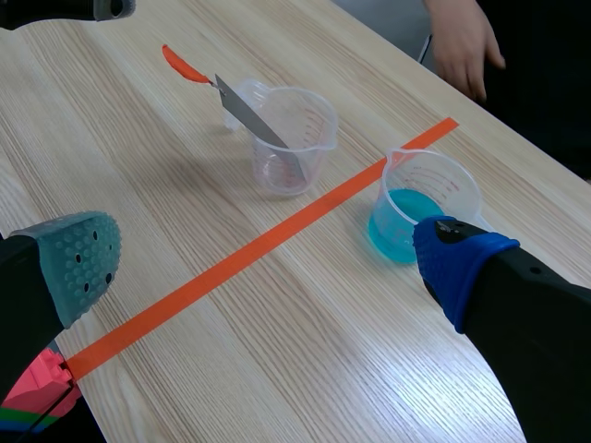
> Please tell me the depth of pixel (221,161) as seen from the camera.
16.7in.
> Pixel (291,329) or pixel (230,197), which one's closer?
Pixel (291,329).
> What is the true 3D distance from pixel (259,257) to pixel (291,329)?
3.1in.
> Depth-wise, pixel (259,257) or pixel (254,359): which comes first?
Pixel (254,359).
